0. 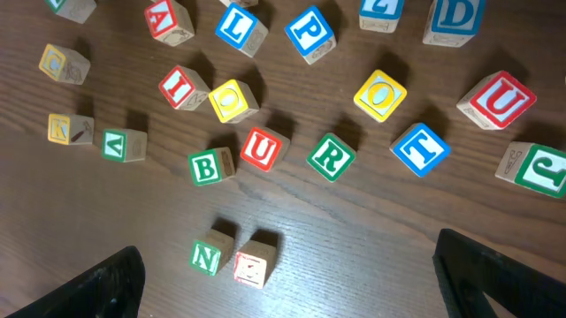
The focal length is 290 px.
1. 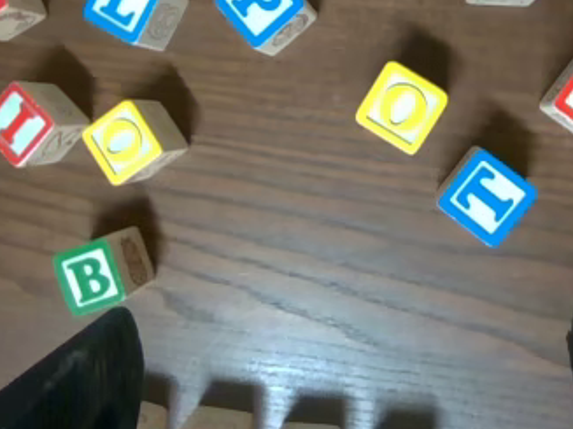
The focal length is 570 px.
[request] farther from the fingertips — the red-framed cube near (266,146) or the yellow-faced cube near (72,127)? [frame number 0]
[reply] the yellow-faced cube
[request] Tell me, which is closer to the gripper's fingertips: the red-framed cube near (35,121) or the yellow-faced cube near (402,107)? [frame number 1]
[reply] the yellow-faced cube
